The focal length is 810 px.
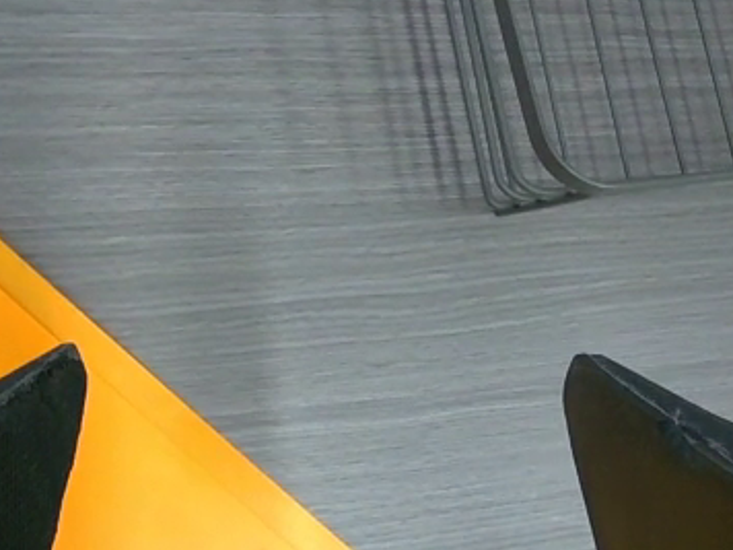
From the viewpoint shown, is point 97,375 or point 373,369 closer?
point 97,375

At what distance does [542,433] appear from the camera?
1.208 feet

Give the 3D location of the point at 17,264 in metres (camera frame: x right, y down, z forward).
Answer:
(-0.142, -0.004, 0.324)

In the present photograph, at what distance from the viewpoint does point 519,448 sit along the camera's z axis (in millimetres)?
365

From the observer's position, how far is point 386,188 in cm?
36.9

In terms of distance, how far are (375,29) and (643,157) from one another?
147mm

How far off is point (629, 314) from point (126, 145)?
0.800 feet

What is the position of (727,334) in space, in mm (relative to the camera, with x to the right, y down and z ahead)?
(178, 29, 400)

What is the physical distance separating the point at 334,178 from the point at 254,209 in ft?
0.129

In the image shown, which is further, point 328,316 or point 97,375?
point 328,316

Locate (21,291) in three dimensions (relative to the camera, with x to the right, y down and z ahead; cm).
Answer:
(-13.9, 0.7, 32.2)

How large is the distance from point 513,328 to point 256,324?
0.387ft

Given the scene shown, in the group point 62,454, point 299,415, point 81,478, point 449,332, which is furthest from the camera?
point 449,332

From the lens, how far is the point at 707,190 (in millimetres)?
410

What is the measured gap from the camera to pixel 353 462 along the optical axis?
0.346 meters

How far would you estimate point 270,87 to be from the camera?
363 mm

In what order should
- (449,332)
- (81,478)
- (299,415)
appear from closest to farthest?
(81,478) < (299,415) < (449,332)

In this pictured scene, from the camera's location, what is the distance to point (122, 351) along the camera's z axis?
329 millimetres

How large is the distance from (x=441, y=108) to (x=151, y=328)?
0.167 metres

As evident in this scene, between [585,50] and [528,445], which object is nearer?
[528,445]

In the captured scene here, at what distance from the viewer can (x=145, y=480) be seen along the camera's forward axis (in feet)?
1.058

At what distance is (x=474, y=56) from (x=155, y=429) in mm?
219

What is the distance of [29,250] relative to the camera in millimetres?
327
